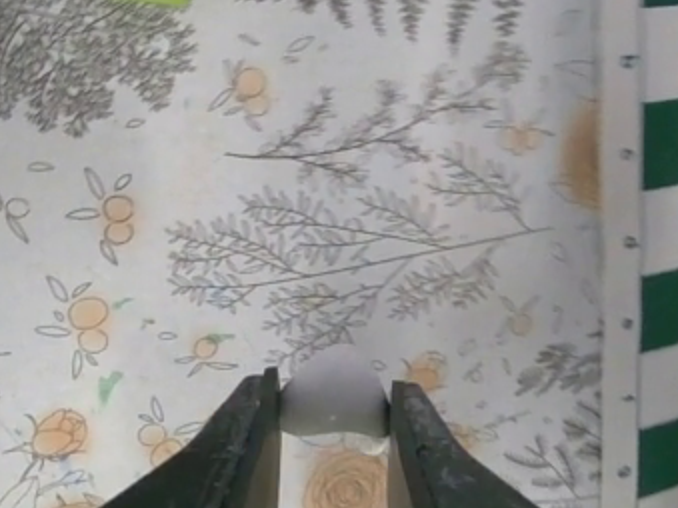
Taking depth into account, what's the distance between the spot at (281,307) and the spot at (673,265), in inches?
about 7.1 in
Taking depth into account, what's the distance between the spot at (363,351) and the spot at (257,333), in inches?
about 1.7 in
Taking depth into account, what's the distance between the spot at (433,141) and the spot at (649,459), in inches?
about 7.6 in
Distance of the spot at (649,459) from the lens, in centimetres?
about 39.9 cm
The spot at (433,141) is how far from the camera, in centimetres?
about 32.4 cm
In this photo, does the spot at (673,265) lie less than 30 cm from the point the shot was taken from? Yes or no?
no
